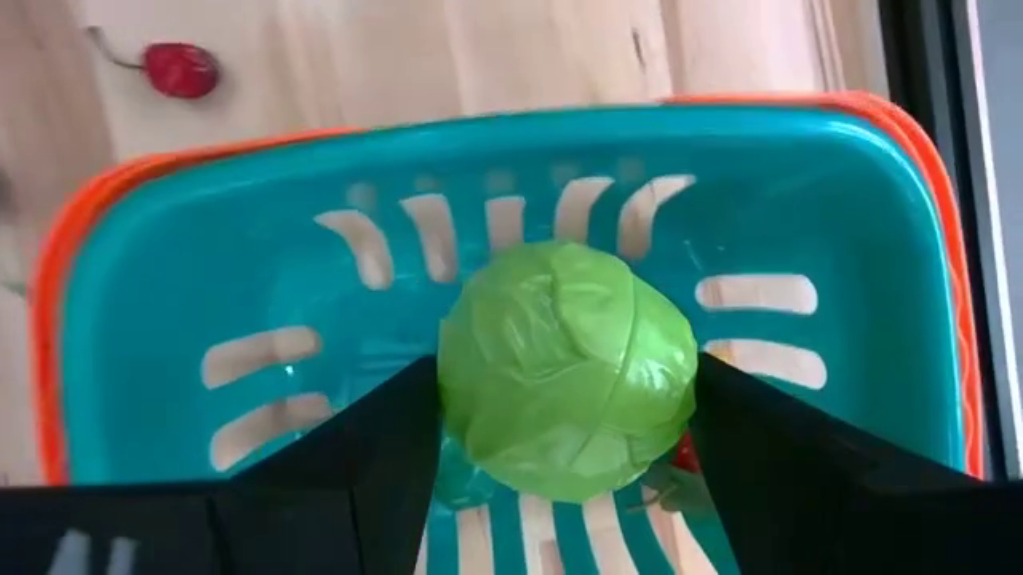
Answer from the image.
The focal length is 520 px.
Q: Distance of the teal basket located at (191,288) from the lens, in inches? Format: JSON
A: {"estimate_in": 5.3}
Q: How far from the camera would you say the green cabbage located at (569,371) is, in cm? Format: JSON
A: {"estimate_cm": 8.6}
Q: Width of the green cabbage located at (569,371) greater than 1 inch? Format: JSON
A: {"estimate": true}
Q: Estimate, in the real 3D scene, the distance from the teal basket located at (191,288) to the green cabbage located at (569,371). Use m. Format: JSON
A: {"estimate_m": 0.108}
